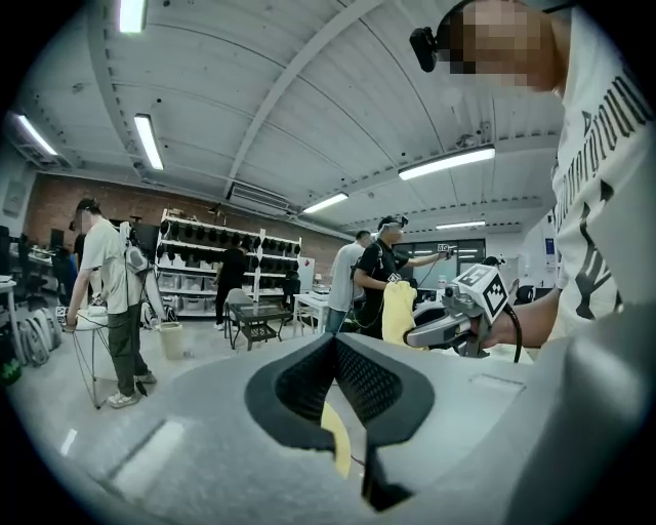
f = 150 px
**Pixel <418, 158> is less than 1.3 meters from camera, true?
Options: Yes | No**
No

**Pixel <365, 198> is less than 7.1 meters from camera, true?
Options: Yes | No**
Yes

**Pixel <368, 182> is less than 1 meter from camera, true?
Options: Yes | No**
No

